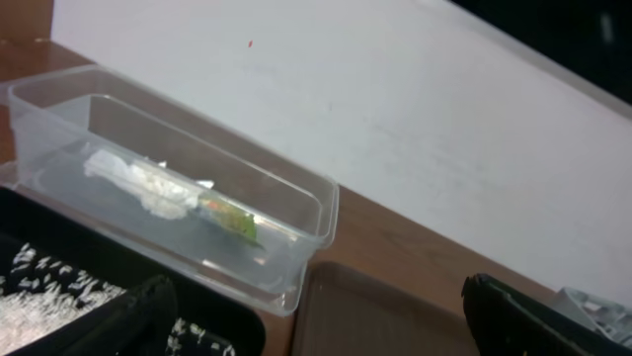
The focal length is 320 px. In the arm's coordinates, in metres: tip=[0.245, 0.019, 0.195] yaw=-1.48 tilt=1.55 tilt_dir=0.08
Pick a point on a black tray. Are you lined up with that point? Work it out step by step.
Black tray: at (36, 225)
Spot straight below the gripper: below the picture
Gap right in the picture ≈ -0.174 m
Gap up in the picture ≈ 0.152 m
Picture right, in the arm's axes = (cos(yaw), sin(yaw)) = (cos(-1.48), sin(-1.48)) = (0.091, -0.996)
Picture up, in the arm's axes = (-sin(yaw), cos(yaw)) = (0.996, 0.091)
Move = gap right · picture right + gap up · picture up = -0.174 · (0.091, -0.996) + 0.152 · (0.996, 0.091) = (0.136, 0.187) m
Target = tip + move = (0.245, 0.019) + (0.136, 0.187) = (0.381, 0.206) m
Length of the move = √(0.136² + 0.187²) = 0.231 m
Lined up (within 0.02 m)? 0.231 ≥ 0.02, so no
